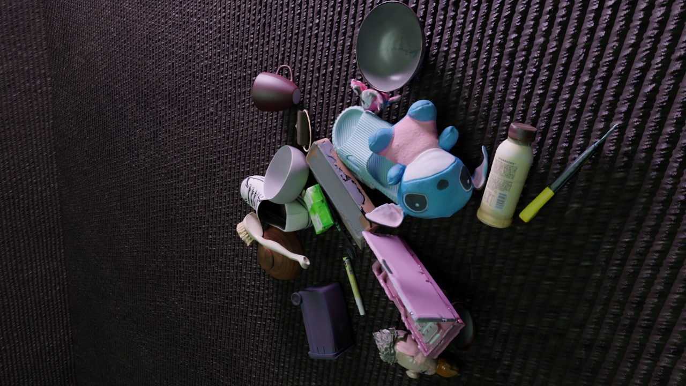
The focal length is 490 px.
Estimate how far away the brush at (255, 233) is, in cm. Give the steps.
Opposite edges: (245, 216), (306, 268)
Physical size across the view ≈ 18.8 cm
Size in the image = sqrt((306 - 245)^2 + (268 - 216)^2) = 80 px
Distance from the camera = focal length * physical size / size in the image = 490 * 18.8 / 80 = 115.2 cm
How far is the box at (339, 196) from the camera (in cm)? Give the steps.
Opposite edges: (313, 141), (369, 231)
Physical size across the view ≈ 21.8 cm
Size in the image = sqrt((369 - 313)^2 + (231 - 141)^2) = 106 px
Distance from the camera = focal length * physical size / size in the image = 490 * 21.8 / 106 = 100.8 cm
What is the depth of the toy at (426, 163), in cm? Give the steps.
Opposite edges: (424, 99), (424, 219)
Physical size across the view ≈ 20.0 cm
Size in the image = 219 - 99 = 120 px
Distance from the camera = focal length * physical size / size in the image = 490 * 20.0 / 120 = 81.7 cm
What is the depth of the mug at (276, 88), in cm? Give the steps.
Opposite edges: (253, 101), (297, 85)
Physical size across the view ≈ 10.5 cm
Size in the image = sqrt((297 - 253)^2 + (101 - 85)^2) = 47 px
Distance from the camera = focal length * physical size / size in the image = 490 * 10.5 / 47 = 109.5 cm
